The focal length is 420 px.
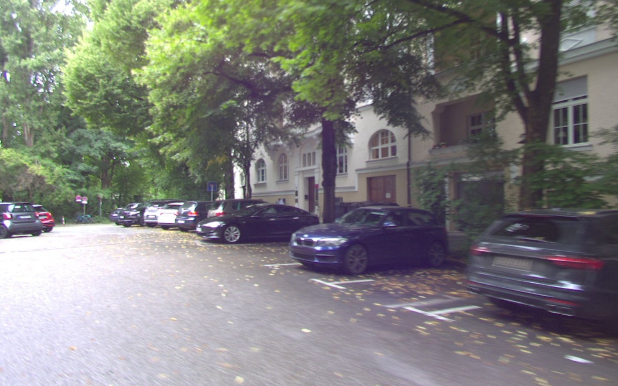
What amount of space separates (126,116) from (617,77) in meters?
21.7

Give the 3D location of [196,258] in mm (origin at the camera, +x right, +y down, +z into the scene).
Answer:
(-2867, 1621, 10682)

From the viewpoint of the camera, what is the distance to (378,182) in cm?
2350

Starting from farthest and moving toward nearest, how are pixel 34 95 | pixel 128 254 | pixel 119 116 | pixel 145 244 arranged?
pixel 34 95, pixel 119 116, pixel 145 244, pixel 128 254

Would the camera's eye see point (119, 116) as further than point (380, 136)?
Yes

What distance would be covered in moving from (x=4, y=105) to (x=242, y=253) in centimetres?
3622

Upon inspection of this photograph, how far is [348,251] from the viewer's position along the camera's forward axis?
27.4 feet

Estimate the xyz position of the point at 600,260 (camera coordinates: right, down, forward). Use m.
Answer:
(3.07, 0.69, 4.40)

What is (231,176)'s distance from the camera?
87.1ft

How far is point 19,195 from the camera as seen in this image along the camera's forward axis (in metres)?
37.0

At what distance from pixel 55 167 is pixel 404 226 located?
128 feet

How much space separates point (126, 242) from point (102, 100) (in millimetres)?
10438

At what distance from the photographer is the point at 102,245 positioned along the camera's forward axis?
44.0 ft

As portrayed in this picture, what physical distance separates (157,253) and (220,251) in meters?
1.73

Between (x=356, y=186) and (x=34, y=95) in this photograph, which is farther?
(x=34, y=95)

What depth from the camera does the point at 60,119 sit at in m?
44.5

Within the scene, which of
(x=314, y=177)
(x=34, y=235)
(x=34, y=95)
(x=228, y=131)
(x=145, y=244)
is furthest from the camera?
(x=34, y=95)

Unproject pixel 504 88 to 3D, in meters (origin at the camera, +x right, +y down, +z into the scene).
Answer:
(4.75, -2.47, 10.13)

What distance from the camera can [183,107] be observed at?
11.4 metres

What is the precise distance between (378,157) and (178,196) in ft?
49.2

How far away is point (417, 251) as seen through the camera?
955cm

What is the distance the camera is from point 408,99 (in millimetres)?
14936

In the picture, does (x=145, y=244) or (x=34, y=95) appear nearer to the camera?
(x=145, y=244)
